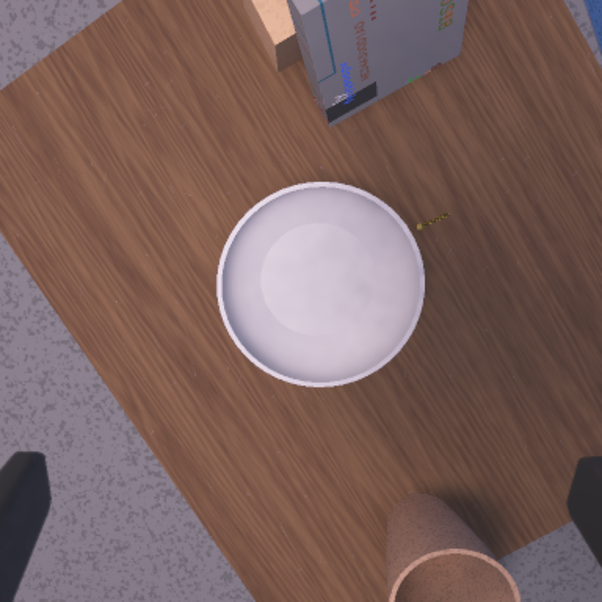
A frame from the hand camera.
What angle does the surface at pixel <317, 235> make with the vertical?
90 deg
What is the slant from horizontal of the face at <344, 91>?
68 deg
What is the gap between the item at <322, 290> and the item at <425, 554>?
4 inches
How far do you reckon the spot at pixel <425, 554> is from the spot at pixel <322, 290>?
7 inches
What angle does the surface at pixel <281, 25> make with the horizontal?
0 deg
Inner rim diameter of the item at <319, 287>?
5 inches
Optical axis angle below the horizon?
81 deg
